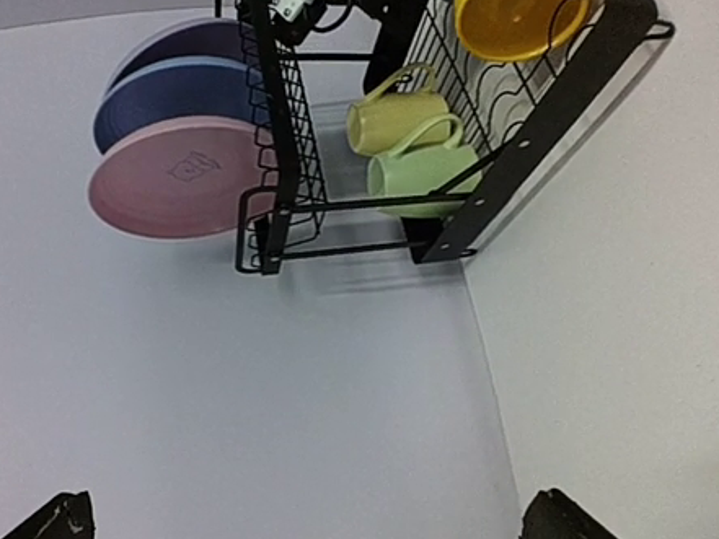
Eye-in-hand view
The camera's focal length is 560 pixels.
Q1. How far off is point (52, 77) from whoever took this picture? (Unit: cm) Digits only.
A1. 70.3

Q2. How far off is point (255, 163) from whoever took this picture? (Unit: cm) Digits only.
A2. 48.5

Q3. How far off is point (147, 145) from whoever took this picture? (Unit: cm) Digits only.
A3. 41.7

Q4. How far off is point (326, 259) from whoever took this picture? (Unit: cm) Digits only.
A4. 69.5

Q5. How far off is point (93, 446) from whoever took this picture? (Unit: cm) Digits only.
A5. 54.3

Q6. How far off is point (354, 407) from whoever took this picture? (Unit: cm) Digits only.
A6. 63.2

